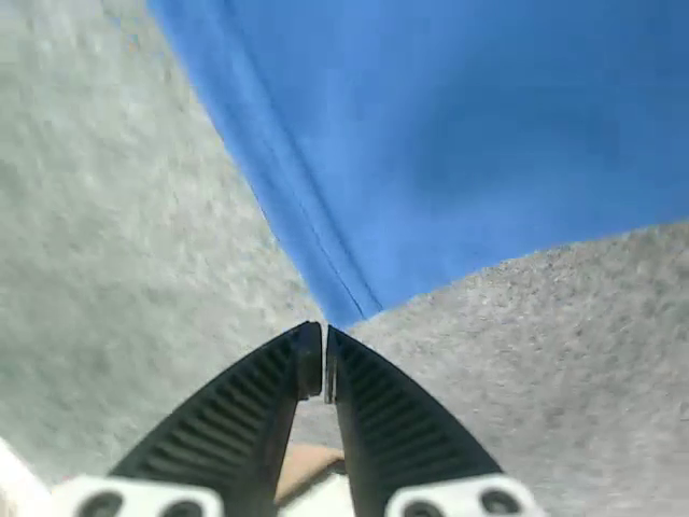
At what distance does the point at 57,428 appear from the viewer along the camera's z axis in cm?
23.8

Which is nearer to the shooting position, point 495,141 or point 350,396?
point 350,396

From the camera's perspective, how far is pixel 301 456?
0.867ft

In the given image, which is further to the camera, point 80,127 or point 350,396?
point 80,127

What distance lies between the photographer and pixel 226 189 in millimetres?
187

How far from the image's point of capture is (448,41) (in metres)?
0.159

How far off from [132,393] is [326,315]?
0.106 metres

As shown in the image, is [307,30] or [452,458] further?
[307,30]

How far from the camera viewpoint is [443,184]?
0.606 ft

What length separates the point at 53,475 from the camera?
24.7 cm

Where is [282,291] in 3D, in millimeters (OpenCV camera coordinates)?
(-32, 14, 211)

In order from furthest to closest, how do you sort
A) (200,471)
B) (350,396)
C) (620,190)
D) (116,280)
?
1. (116,280)
2. (620,190)
3. (350,396)
4. (200,471)

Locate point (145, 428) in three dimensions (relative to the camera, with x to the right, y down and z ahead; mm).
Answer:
(-105, 85, 245)

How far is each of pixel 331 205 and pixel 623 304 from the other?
13.4 centimetres

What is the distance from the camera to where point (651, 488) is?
0.265 m

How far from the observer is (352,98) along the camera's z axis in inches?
6.63

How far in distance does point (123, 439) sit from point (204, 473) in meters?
0.196

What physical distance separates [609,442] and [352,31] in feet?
0.748

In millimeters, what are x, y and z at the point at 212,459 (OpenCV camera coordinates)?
(-25, 34, 84)

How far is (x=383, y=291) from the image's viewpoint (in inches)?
8.27

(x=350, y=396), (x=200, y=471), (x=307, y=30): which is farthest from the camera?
(x=307, y=30)

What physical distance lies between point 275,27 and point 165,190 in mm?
74

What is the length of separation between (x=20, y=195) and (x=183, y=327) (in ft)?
0.272
